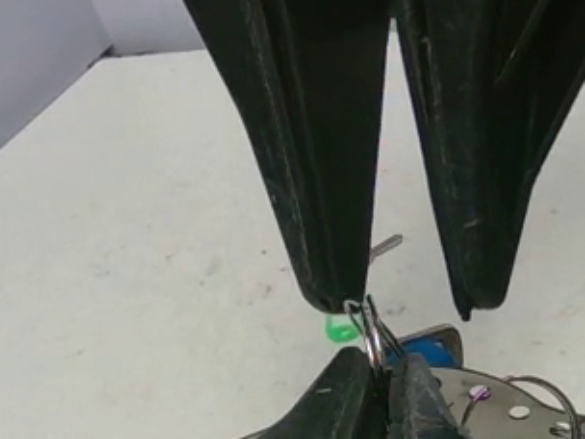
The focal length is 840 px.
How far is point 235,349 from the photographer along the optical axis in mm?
494

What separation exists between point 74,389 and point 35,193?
0.272 metres

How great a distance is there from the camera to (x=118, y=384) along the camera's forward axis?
50.6cm

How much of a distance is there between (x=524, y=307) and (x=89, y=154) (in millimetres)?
459

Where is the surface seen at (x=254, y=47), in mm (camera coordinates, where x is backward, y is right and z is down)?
(-152, -6, -30)

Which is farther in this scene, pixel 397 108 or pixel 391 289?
pixel 397 108

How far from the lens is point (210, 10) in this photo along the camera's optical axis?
0.155m

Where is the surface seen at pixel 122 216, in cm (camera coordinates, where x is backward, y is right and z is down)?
(-66.5, -12.7, -0.1)

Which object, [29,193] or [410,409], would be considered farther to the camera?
[29,193]

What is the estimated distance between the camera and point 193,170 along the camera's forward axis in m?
0.691

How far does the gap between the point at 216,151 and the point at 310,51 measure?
0.551 meters

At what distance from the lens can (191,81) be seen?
32.80 inches

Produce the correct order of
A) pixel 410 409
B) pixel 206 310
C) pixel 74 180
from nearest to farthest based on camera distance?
pixel 410 409 → pixel 206 310 → pixel 74 180

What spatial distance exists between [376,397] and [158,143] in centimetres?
63.9

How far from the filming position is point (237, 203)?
629 mm

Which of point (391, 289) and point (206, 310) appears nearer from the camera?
point (391, 289)

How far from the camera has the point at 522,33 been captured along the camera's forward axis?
153mm

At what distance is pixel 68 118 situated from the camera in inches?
33.65

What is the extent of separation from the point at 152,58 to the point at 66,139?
152 mm

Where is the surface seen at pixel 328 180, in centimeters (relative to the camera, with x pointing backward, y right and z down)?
(-15.9, 0.7, -0.7)

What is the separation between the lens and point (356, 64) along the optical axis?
0.566ft

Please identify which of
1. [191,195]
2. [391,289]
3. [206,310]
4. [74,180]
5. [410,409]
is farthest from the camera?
[74,180]

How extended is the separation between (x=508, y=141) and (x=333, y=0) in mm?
44
